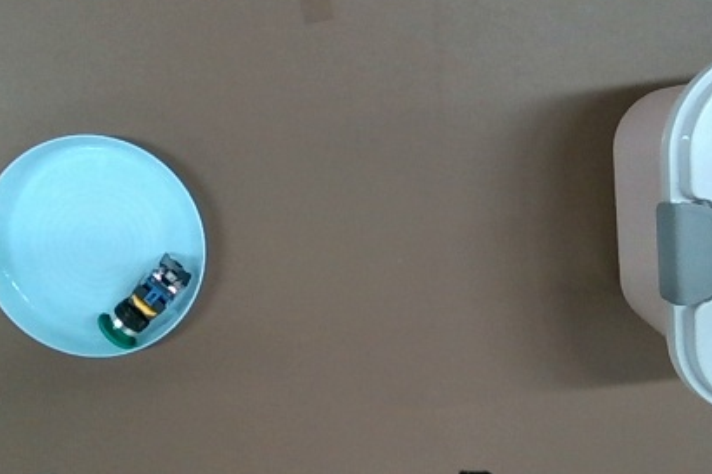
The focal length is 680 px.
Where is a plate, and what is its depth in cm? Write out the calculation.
Position in the image: (82, 216)
Edges: (92, 136), (92, 356)
Size in the image = 356 - 136 = 220 px
Real size ≈ 18.3 cm
Distance = focal length · real size / size in the image = 680 · 18.3 / 220 = 56.6 cm
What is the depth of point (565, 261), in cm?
56.8
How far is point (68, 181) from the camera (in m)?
0.554
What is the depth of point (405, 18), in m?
0.534
